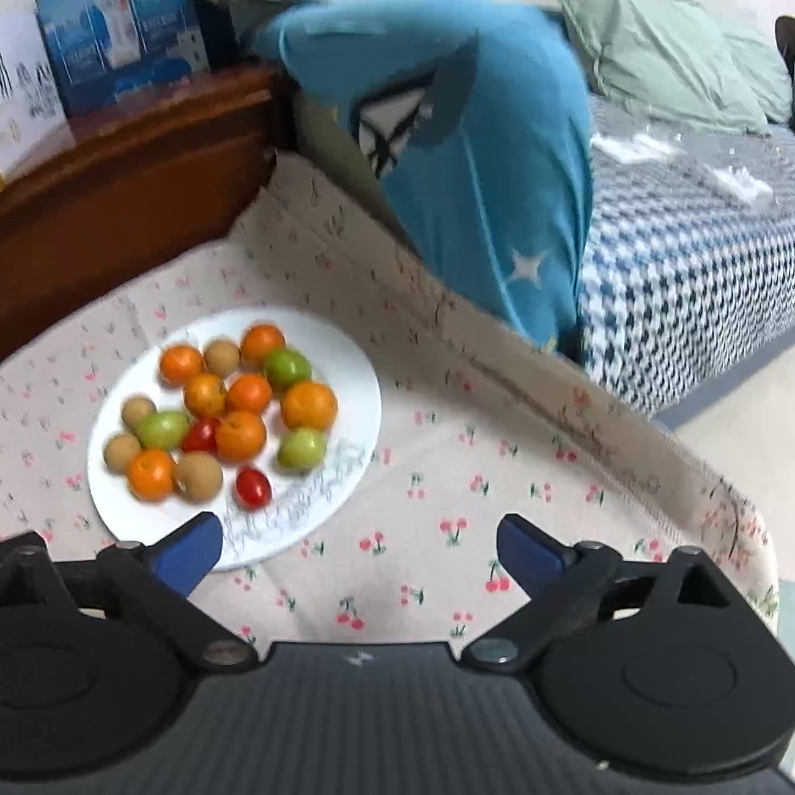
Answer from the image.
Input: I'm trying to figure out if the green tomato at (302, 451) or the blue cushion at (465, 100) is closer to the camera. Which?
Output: blue cushion
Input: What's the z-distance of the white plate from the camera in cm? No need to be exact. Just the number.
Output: 25
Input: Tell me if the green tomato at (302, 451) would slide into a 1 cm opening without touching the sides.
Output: no
